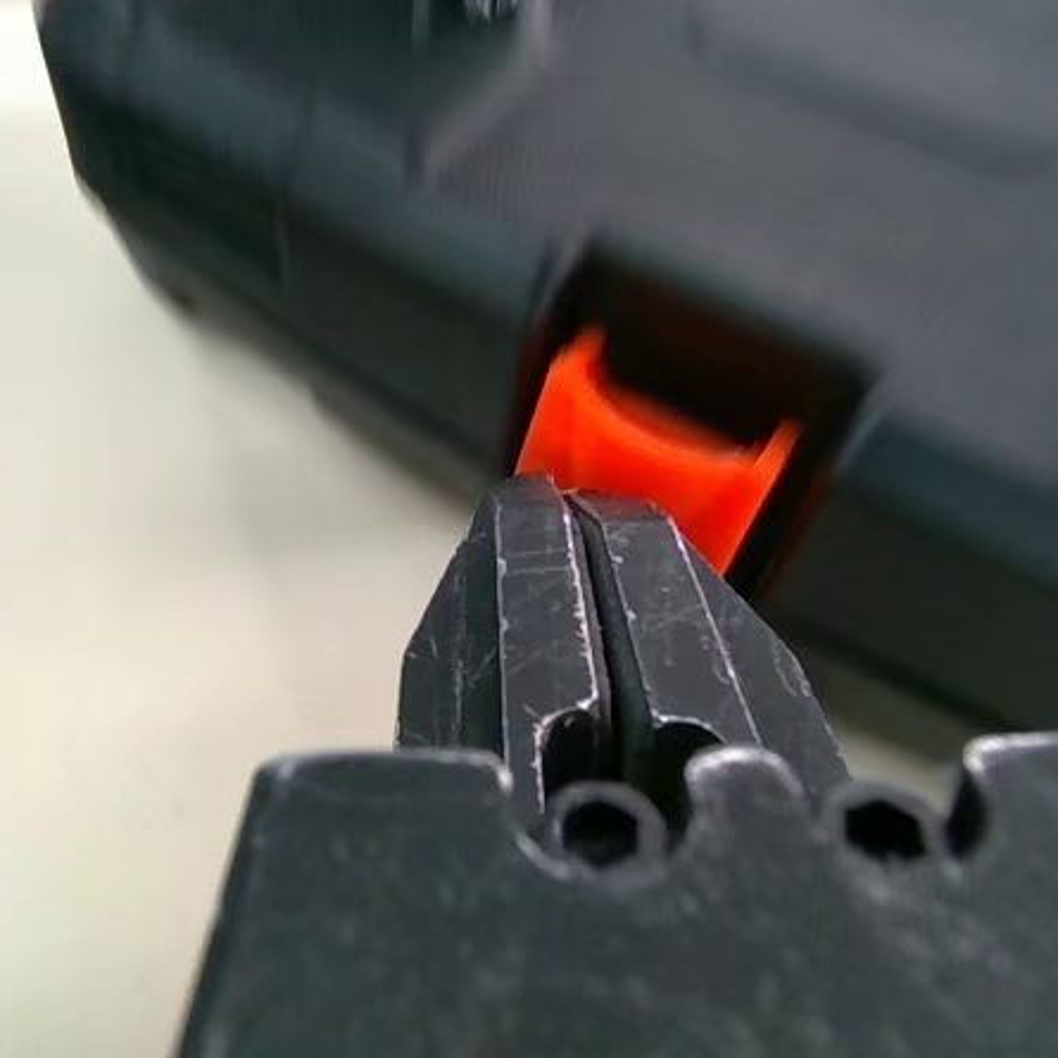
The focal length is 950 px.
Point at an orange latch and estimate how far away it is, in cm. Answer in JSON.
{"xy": [643, 436], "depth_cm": 10.2}
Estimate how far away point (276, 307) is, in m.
0.136
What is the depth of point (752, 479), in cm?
9.7
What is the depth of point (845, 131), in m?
0.125
